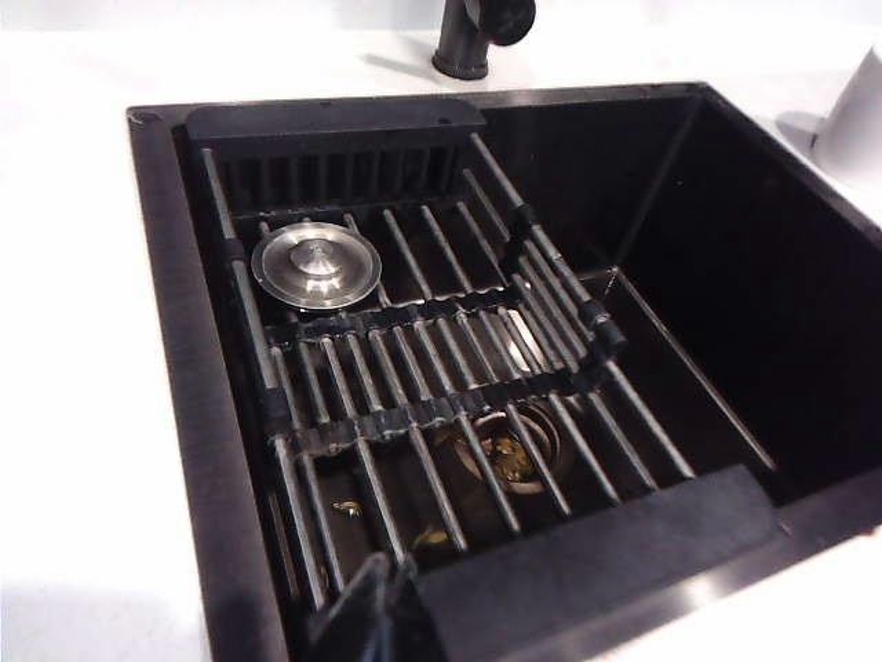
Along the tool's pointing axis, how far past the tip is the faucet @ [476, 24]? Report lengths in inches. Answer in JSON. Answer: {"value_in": 17}
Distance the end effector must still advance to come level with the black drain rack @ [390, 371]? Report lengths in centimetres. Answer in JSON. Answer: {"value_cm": 27}
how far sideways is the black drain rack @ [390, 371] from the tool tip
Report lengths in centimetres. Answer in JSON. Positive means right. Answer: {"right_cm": -3}
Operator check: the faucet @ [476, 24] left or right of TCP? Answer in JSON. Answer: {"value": "right"}
